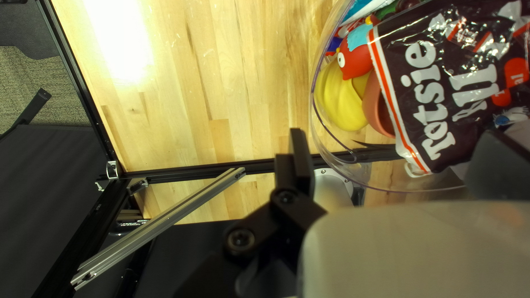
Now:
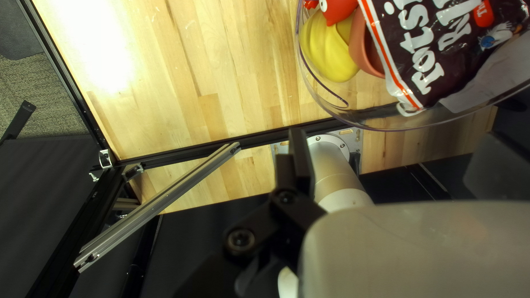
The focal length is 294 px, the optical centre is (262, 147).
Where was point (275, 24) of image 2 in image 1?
[293, 60]
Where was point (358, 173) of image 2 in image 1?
[360, 206]
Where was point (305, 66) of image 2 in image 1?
[315, 114]
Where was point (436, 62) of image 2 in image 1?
[448, 131]
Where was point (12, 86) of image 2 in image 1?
[31, 73]
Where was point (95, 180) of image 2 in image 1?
[100, 189]
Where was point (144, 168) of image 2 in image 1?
[149, 183]
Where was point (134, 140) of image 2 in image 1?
[142, 155]
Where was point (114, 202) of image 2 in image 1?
[117, 214]
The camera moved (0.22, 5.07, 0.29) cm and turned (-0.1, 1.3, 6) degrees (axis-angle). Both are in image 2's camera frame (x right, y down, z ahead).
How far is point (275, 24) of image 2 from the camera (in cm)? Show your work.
Match in image 1: (293, 60)
Lens distortion: small
Corrected for the turn = (293, 60) rotated by (0.1, -1.3, -6) degrees = (277, 57)
Disparity in y = 57 - 24 = 33 px
Pixels from centre = 57 - 147 = -90 px
Depth = (focal length · move down - pixels from centre · move ahead) / disparity = (294 · 5.07 - (-90) · 0.29) / 33 = (1490.58 - (-26.1)) / 33 = 1516.68 / 33 = 46.0 cm
